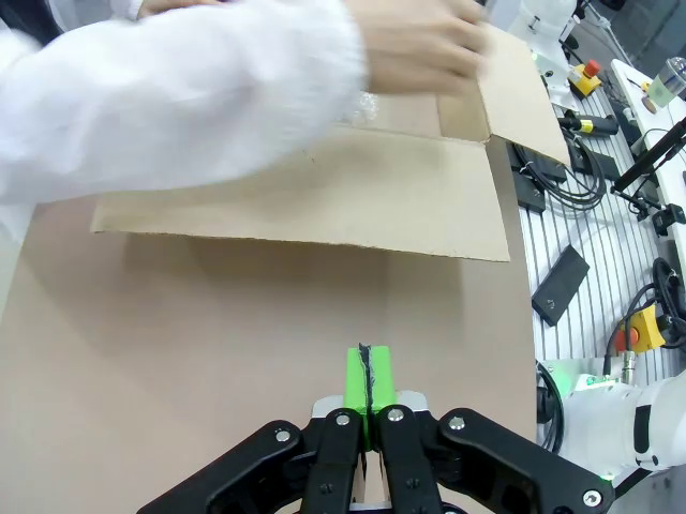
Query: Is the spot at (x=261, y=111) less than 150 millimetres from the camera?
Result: No.
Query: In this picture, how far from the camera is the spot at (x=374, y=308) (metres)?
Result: 0.387 metres.
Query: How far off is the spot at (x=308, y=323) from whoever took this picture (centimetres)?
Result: 36.9 centimetres.
